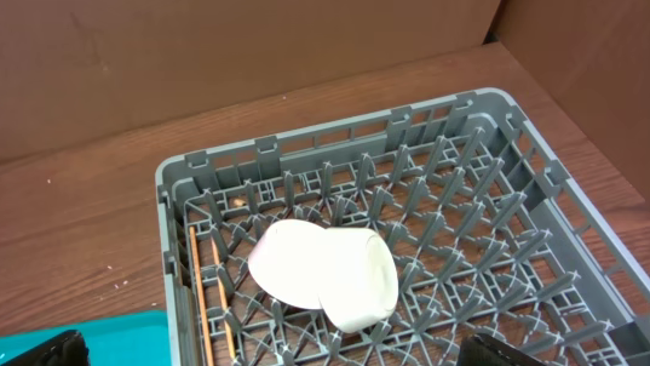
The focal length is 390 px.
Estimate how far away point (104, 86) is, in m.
0.602
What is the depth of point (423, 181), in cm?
51.5
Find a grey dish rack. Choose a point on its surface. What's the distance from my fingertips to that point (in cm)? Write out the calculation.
Where the fingertips would meet: pixel (272, 353), depth ≈ 9.5 cm
Grey dish rack: pixel (437, 170), depth ≈ 58.5 cm
Forward = object depth − fingertip depth = 58.5 − 9.5 = 49.0 cm
Right of the fingertips ≈ 24.5 cm
Down from the fingertips ≈ -9.3 cm
Total distance = √(forward² + right² + down²) = √(49.0² + 24.5² + (-9.3)²) = 55.6 cm
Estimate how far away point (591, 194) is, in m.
0.552
